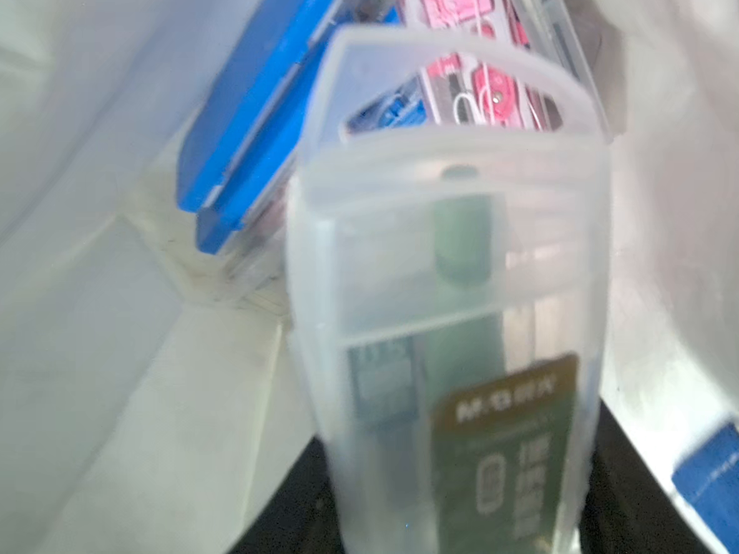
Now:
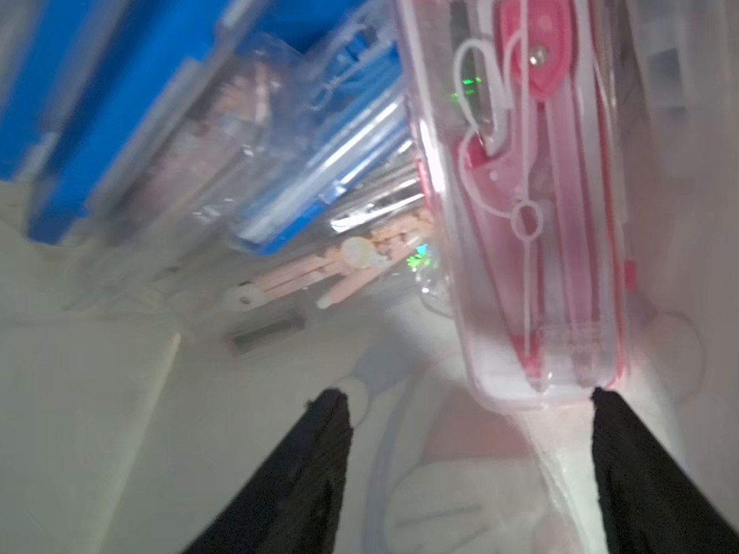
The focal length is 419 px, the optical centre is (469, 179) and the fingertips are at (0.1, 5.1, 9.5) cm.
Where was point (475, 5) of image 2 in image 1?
[462, 76]
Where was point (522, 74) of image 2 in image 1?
[489, 108]
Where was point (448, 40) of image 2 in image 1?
[449, 95]
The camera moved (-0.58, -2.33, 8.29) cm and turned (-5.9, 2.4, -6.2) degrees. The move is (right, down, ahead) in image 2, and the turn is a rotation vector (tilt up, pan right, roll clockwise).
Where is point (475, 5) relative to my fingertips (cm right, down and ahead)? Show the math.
Same point in image 1: (462, 76)
Lens distortion: small, but non-square pixels can throw off triangulation
Estimated depth ≈ 9.8 cm
Right of the camera ≈ 0.1 cm
Down from the camera ≈ -3.8 cm
Offset = (right, down, depth) - fingertips = (0.1, -3.8, 9.8) - (0.1, 5.1, 9.5) = (0.0, -8.9, 0.3) cm
Would closing now pinch that exact spot? no
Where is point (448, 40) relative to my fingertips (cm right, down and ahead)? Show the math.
Same point in image 1: (449, 95)
Lens distortion: small
Without the rotation = (449, 95) rotated by (5.9, -2.4, 6.2) degrees = (442, 46)
Disparity in x = 442 - 448 = -6 px, too small to triangulate
Estimated depth ≈ 10.1 cm
Right of the camera ≈ -0.5 cm
Down from the camera ≈ -3.1 cm
Offset = (right, down, depth) - fingertips = (-0.5, -3.1, 10.1) - (0.1, 5.1, 9.5) = (-0.6, -8.2, 0.6) cm
Would closing now pinch that exact spot? no
